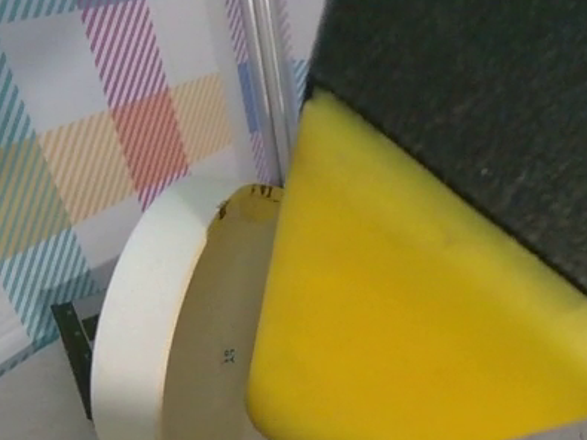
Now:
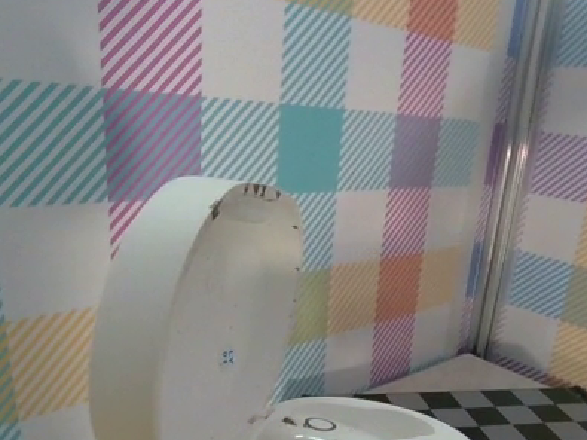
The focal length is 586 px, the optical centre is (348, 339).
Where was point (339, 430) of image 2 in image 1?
moved
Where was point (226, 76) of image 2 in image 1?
out of view
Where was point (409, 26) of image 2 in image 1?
out of view
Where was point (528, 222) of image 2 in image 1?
[291, 20]
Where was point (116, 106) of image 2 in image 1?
out of view
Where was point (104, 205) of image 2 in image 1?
out of view
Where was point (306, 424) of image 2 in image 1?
moved
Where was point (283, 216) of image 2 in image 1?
moved
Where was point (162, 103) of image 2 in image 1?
out of view
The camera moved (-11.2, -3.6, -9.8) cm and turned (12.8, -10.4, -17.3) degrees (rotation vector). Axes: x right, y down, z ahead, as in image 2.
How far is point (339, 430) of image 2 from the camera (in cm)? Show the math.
Same point in image 1: it moved, so can't triangulate
Depth by eye ~ 7.2 cm
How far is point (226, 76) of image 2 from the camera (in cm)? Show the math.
Same point in image 1: out of view, so can't triangulate
Depth by eye ~ 51.8 cm
